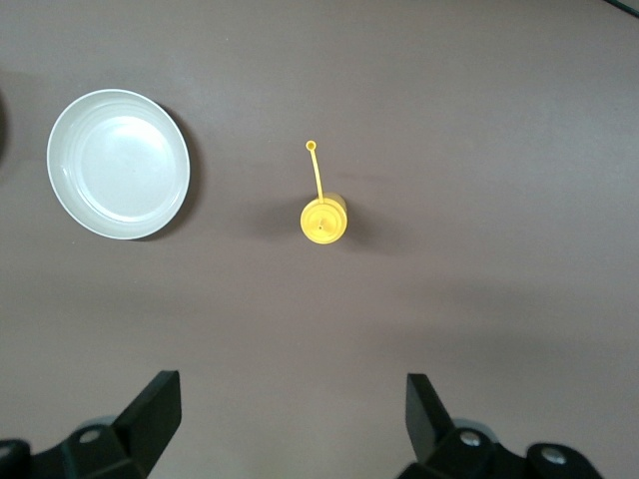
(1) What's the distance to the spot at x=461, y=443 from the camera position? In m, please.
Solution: 0.102 meters.
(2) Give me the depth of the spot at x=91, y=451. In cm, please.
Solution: I'd say 9.9 centimeters.
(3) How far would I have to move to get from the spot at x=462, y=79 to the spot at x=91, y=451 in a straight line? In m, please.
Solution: ~0.531 meters
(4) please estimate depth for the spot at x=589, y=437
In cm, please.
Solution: 56.1 centimeters.
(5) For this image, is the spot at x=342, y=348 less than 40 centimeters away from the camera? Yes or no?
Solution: No.
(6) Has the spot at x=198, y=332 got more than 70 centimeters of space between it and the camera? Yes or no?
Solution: No.
